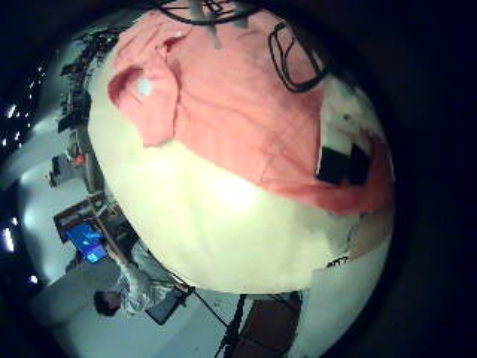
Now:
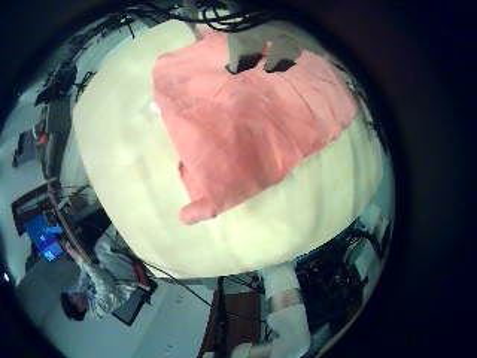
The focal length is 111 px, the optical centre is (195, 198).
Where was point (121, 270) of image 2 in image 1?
[158, 272]
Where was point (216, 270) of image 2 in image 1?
[237, 286]
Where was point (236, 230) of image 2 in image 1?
[256, 231]
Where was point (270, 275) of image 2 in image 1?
[311, 297]
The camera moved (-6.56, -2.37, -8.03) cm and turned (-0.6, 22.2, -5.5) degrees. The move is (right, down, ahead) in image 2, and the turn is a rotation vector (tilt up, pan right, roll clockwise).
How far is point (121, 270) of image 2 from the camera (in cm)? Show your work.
Match in image 1: (158, 272)
Lens distortion: too large to triangulate
Estimated depth ≈ 76.8 cm
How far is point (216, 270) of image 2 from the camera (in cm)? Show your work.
Match in image 1: (237, 286)
Lens distortion: too large to triangulate
Estimated depth ≈ 27.4 cm
